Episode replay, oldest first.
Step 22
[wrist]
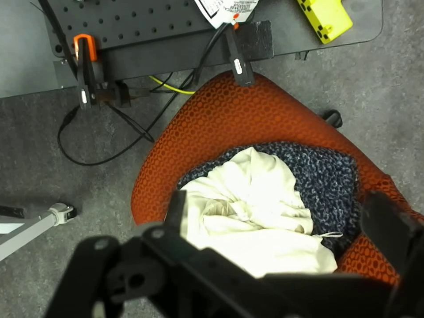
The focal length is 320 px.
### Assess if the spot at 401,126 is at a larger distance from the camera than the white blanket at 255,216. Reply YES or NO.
YES

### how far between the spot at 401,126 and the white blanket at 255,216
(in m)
0.797 m

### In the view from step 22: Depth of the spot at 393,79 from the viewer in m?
1.084 m

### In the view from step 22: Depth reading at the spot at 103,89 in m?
0.513 m

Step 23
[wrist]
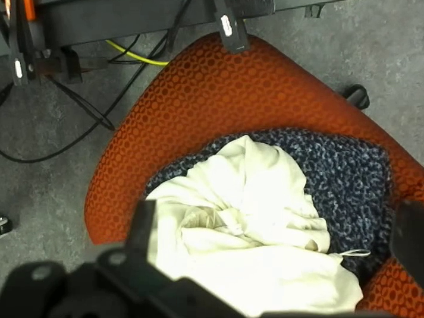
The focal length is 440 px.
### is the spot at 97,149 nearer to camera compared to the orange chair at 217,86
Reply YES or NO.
NO

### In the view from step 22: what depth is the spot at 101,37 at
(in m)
0.472 m

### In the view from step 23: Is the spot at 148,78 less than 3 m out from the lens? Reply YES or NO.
YES

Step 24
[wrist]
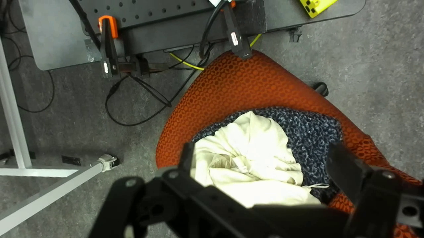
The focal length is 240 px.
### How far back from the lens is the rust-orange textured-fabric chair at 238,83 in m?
0.649 m

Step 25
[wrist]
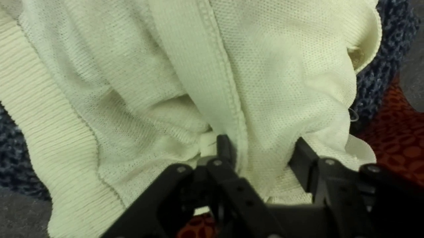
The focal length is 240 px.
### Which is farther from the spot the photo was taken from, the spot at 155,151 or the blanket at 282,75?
the spot at 155,151

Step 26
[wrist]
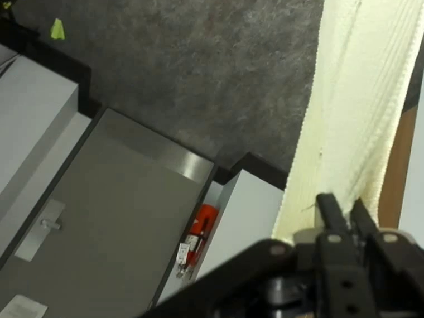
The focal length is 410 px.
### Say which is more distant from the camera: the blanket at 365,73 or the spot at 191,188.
the spot at 191,188

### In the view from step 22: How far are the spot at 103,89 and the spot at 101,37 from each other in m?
0.079 m

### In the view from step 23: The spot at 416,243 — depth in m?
0.146 m

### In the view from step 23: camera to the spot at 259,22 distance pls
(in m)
1.170 m

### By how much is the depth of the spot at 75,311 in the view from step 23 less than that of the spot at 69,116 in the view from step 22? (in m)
1.215 m

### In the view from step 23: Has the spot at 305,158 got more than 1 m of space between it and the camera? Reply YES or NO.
NO

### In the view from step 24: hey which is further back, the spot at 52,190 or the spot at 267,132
the spot at 52,190

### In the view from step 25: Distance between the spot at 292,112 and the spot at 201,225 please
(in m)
0.146 m

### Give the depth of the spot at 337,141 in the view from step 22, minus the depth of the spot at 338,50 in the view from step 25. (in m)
0.516 m

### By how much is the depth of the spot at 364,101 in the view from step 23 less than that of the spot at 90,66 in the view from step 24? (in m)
0.180 m

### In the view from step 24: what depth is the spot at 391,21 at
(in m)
0.940 m

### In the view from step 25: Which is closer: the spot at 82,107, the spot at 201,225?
the spot at 82,107

